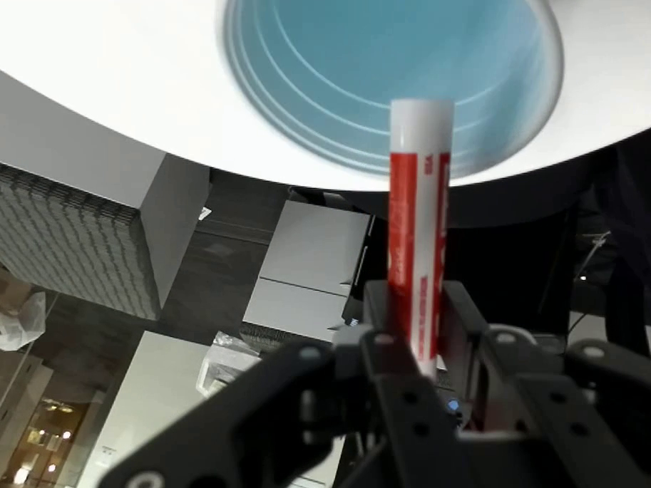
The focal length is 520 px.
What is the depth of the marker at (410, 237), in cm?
14.9
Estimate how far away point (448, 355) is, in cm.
14.8
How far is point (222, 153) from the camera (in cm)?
42.8
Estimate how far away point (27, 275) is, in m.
1.595
